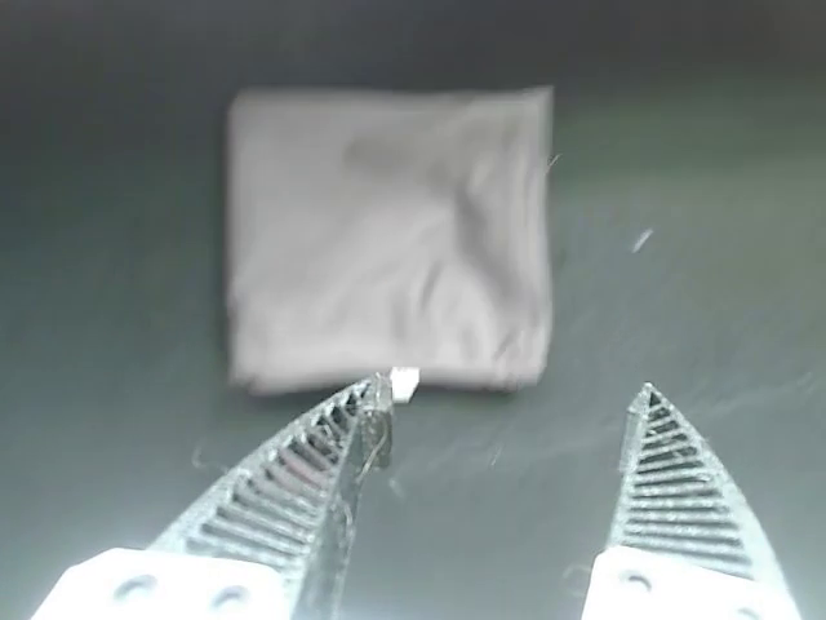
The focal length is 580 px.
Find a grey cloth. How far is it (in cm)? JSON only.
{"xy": [389, 229], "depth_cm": 30.3}
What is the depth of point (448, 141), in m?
0.33
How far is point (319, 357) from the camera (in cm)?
28.4
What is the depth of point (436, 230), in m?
0.31
